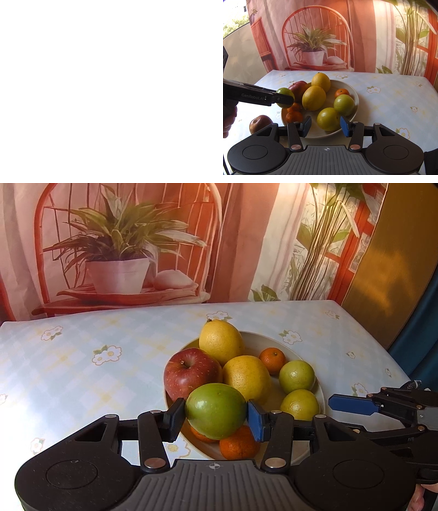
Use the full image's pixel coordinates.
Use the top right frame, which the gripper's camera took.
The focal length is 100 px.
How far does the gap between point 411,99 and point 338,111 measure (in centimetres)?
22.9

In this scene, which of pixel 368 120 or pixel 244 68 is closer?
pixel 368 120

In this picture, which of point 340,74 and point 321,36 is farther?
point 321,36

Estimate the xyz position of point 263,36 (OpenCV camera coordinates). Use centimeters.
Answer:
(-43.7, -40.1, 52.5)

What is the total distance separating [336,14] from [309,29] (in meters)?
0.162

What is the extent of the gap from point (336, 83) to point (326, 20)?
1.004ft

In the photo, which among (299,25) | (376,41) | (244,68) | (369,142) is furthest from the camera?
(244,68)

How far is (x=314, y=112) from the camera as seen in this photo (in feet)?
0.808

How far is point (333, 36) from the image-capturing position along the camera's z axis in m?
0.407

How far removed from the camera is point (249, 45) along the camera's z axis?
68.9 cm

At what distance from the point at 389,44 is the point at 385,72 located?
0.492 ft

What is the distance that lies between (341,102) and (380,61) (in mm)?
356

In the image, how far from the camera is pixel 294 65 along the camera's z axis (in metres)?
0.618

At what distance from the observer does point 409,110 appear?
0.626 ft

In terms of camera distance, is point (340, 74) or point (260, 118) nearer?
point (260, 118)

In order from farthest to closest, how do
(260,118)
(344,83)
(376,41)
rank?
1. (376,41)
2. (344,83)
3. (260,118)

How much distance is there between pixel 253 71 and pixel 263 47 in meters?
0.402

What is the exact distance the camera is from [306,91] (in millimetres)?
232

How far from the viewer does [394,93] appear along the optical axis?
0.823 ft

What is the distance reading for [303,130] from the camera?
0.302ft

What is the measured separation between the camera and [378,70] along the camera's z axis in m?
0.442

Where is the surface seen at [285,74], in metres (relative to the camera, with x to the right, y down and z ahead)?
(-0.211, -0.104, 0.489)

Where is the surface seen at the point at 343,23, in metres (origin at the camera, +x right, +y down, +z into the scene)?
(0.076, -0.305, 0.351)
